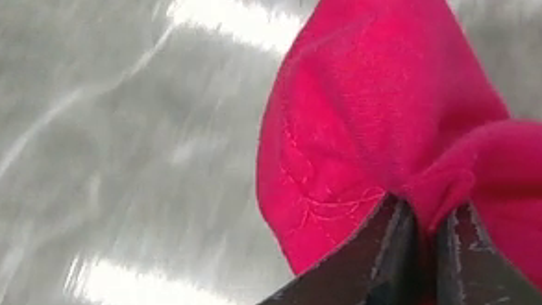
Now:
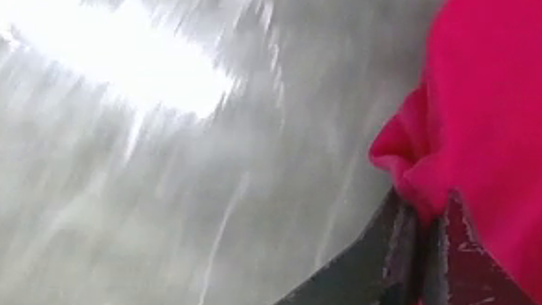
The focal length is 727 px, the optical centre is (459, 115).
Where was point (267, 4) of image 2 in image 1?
out of view
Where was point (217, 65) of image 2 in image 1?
out of view
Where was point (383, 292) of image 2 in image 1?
on the gripper
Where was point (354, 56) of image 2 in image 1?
out of view
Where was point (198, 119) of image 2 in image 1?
out of view
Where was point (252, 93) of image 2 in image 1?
out of view
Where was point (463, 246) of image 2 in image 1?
on the gripper
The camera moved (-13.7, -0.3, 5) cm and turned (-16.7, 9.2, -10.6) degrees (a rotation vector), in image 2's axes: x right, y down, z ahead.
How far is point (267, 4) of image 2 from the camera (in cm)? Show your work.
Match in image 1: out of view, so can't triangulate
Depth ≈ 15.2 cm
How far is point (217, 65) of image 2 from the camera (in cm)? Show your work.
Match in image 1: out of view, so can't triangulate
Depth ≈ 15.4 cm
